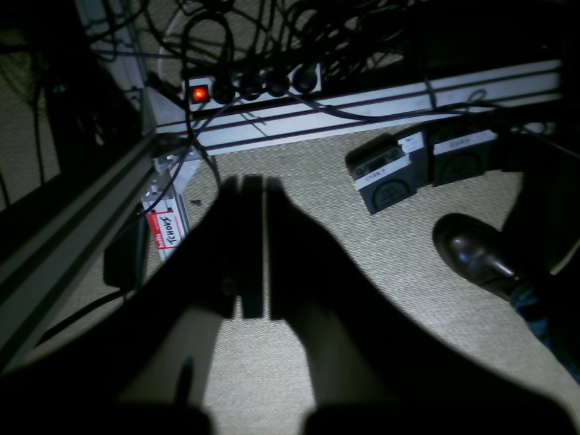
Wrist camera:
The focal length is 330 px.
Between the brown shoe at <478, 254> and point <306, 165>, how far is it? about 39.0 centimetres
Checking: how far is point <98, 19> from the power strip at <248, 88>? about 22.6 centimetres
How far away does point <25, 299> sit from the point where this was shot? about 20.5 centimetres
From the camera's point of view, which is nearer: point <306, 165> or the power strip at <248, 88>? the power strip at <248, 88>
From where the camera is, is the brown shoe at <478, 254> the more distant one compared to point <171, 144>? yep
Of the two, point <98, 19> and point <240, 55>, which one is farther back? point <240, 55>
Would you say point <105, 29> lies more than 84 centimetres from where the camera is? nope
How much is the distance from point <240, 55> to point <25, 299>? about 44.9 centimetres
